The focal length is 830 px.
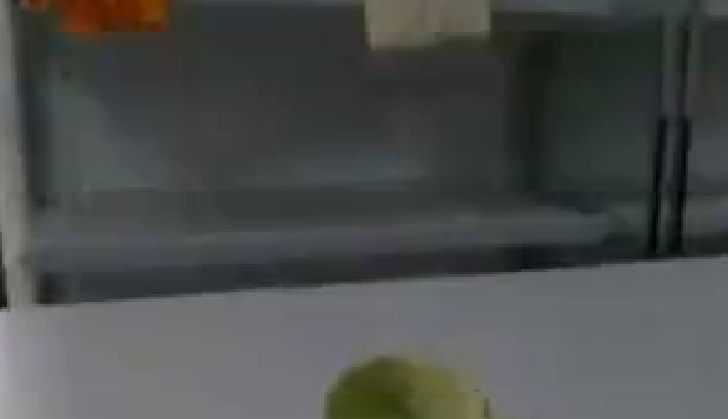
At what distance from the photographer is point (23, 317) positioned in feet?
1.944

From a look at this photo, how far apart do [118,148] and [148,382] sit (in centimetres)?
107.3

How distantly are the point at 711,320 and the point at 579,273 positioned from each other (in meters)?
0.159

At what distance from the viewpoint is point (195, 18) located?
147.2 centimetres

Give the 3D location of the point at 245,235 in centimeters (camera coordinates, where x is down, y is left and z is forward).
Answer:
(4.1, 17.0, 120.9)

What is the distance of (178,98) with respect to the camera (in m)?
1.489

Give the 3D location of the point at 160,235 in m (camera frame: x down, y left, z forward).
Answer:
(0.040, 0.289, 1.197)

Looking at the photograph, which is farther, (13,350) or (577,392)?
(13,350)

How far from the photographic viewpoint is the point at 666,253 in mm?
1252

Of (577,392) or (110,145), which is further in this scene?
(110,145)

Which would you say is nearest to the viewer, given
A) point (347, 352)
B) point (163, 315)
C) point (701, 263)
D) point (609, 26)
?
point (347, 352)

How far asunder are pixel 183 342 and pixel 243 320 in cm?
5.8

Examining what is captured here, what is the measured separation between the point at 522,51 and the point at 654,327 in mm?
1121

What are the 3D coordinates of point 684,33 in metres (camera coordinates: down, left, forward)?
(-0.255, -0.471, 1.216)

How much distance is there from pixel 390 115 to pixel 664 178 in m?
0.553

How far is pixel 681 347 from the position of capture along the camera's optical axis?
20.71 inches

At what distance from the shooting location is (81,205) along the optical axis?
1.363 metres

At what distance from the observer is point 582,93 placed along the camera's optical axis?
1.521 meters

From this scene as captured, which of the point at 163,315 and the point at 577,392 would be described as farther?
the point at 163,315

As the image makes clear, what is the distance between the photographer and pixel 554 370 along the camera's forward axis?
485 mm

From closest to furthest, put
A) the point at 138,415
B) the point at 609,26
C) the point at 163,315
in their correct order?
1. the point at 138,415
2. the point at 163,315
3. the point at 609,26

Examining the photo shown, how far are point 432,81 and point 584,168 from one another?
333 mm

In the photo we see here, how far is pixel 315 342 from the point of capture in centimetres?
53.4
